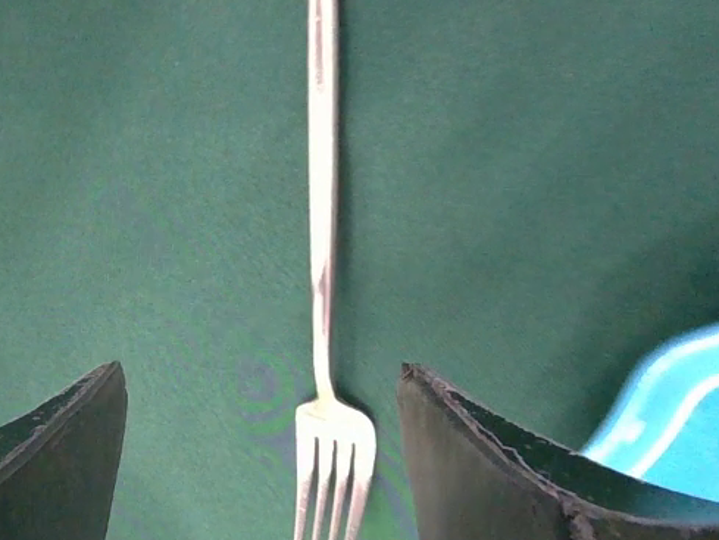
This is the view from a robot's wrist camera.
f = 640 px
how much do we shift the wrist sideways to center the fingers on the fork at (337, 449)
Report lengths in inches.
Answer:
Right: 1.0 inches
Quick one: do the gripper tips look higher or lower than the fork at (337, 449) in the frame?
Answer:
Higher
